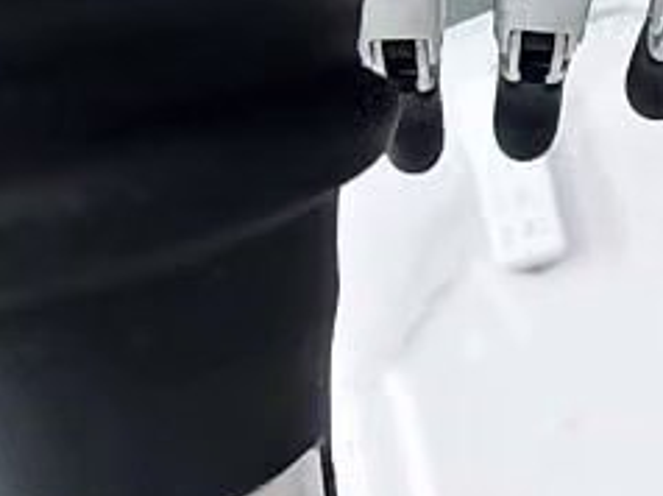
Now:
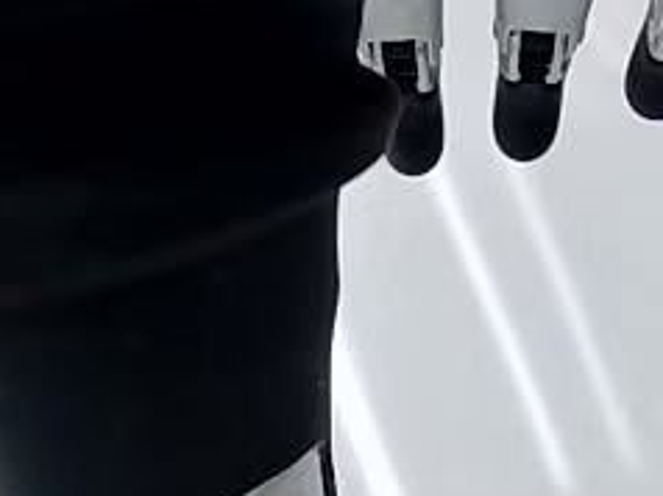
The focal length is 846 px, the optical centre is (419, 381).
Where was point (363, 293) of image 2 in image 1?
out of view
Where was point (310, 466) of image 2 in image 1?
on the gripper
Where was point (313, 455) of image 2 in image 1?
on the gripper
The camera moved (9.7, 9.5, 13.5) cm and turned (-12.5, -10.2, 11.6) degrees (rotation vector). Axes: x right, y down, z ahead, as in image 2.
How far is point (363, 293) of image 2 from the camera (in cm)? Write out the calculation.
Match in image 1: out of view, so can't triangulate
Estimated depth ≈ 66.3 cm
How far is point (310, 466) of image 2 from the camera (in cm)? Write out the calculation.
Match in image 1: it moves with the camera, so can't triangulate
Estimated depth ≈ 7.9 cm
